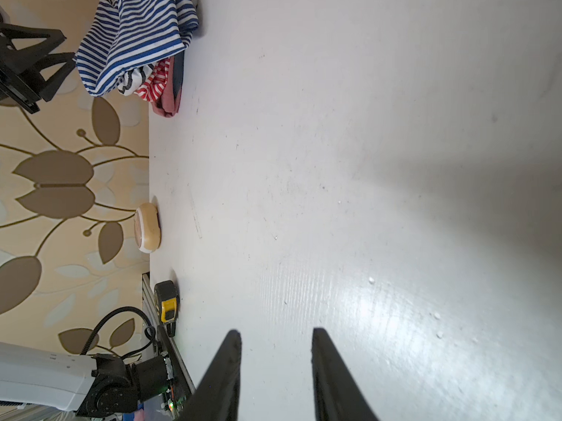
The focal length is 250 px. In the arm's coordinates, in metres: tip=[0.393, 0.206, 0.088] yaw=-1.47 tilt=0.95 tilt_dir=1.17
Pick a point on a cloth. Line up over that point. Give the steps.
Cloth: pixel (152, 89)
Where the gripper would land: (377, 292)
Error right in the picture ≈ -0.336 m
Error up in the picture ≈ 0.193 m
Picture right, in the arm's axes = (cos(yaw), sin(yaw)) = (cos(-1.47), sin(-1.47)) = (0.101, -0.995)
Picture up, in the arm's axes = (-sin(yaw), cos(yaw)) = (0.995, 0.101)
Move = error right × picture right + error up × picture up = -0.336 × (0.101, -0.995) + 0.193 × (0.995, 0.101) = (0.158, 0.354) m
Goal = tip + move = (0.393, 0.206) + (0.158, 0.354) = (0.551, 0.560) m
Distance to move = √(0.158² + 0.354²) = 0.388 m
Lined up already (within 0.02 m)? 0.388 ≥ 0.02, so no
